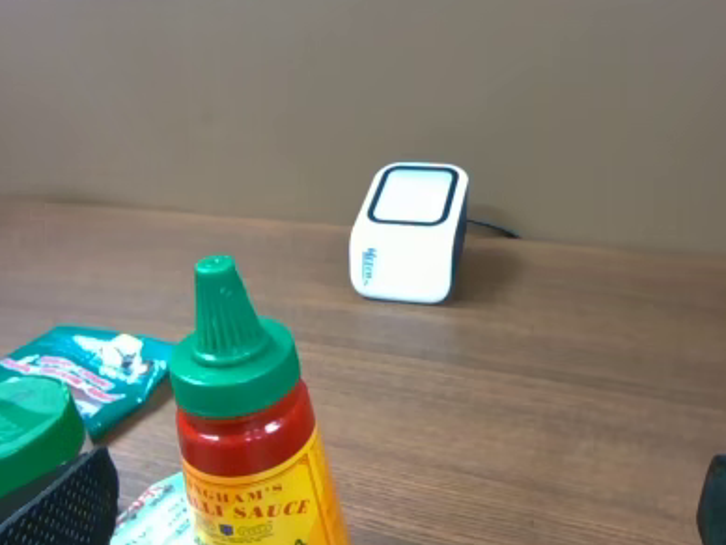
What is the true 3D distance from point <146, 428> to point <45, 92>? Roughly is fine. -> roughly 549 mm
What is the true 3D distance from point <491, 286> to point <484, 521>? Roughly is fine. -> roughly 266 mm
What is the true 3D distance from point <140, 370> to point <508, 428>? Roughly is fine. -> roughly 256 mm
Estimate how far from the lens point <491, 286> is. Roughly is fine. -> roughly 546 mm
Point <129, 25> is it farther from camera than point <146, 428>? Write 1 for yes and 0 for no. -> 1
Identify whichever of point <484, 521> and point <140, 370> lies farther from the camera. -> point <140, 370>
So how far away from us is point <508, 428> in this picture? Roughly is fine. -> roughly 375 mm
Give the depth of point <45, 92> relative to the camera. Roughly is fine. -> roughly 771 mm
